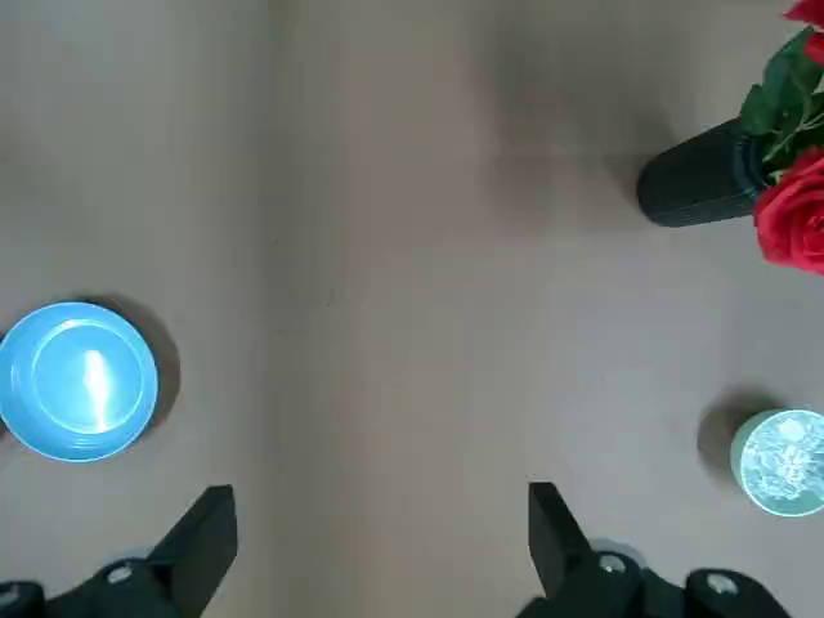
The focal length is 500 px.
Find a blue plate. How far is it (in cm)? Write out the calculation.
Pixel: (79, 372)
Endpoints: (79, 303), (79, 461)
Apparent size = 461 - 303 = 158 px
Actual size ≈ 20.0 cm
Distance from the camera = focal length × actual size / apparent size = 500 × 20.0 / 158 = 63.3 cm
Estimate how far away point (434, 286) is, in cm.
63.5
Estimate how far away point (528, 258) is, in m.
0.636
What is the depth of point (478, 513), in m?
0.655
